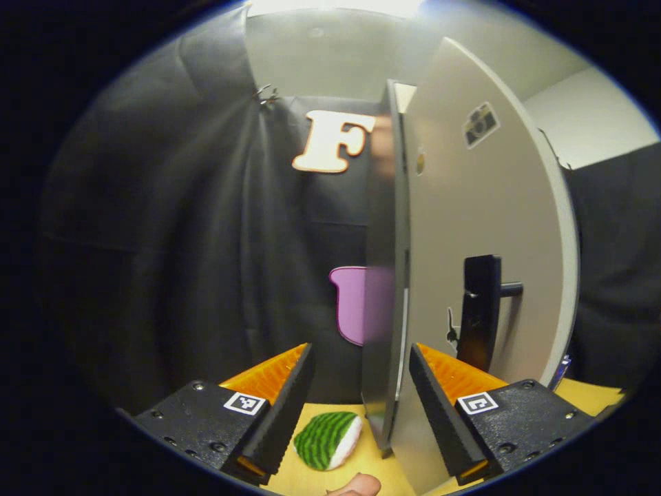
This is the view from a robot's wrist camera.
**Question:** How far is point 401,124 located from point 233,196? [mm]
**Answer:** 465

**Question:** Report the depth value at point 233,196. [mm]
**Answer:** 557

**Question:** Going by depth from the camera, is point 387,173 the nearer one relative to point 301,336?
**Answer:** yes

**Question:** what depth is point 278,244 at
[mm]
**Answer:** 631

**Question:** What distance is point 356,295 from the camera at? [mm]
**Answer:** 607

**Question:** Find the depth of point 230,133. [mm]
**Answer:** 501

